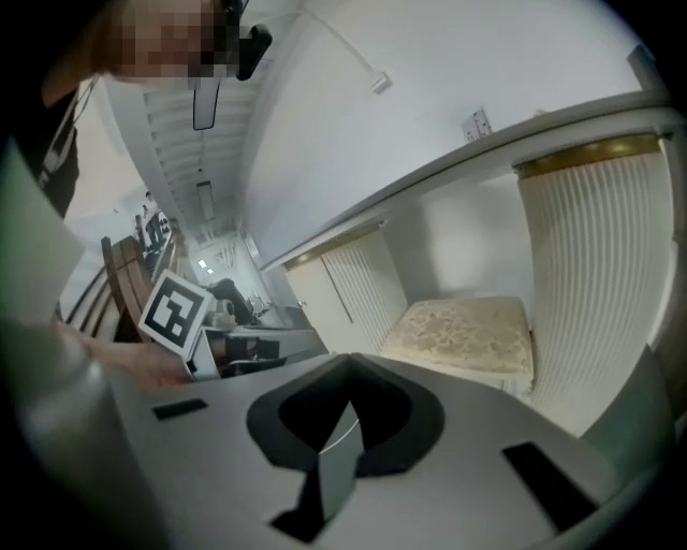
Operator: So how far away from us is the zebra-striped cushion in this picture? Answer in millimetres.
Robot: There isn't a zebra-striped cushion in this view.
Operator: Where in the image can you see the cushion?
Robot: (462, 331)
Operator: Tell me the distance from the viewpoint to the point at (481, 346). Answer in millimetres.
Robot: Estimated at 255 mm.
